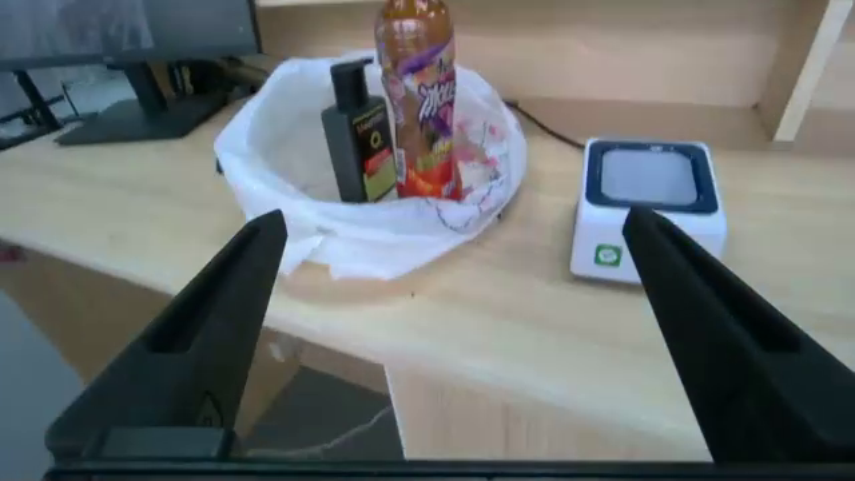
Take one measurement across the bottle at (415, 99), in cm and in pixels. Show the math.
Actual size ≈ 5.4 cm
Edges: (391, 101), (455, 97)
Apparent size = √((455 − 391)² + (101 − 97)²) = 64 px
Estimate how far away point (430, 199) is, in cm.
39.8
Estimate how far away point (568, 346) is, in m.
0.296
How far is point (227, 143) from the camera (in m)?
0.384
